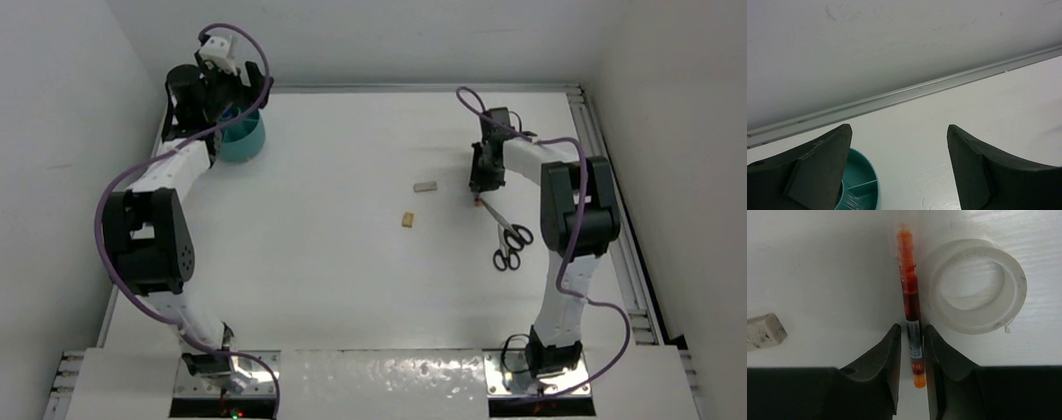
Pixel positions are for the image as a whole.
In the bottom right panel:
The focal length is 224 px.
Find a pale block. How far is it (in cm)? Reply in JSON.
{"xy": [754, 331], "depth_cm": 15.0}
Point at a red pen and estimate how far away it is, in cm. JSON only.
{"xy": [908, 279], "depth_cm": 12.6}
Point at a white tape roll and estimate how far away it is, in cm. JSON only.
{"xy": [975, 286], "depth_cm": 13.4}
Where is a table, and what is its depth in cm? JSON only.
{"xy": [815, 242], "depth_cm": 13.0}
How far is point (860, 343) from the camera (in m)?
0.16
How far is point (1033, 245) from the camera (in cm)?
12.1
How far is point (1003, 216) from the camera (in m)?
0.12
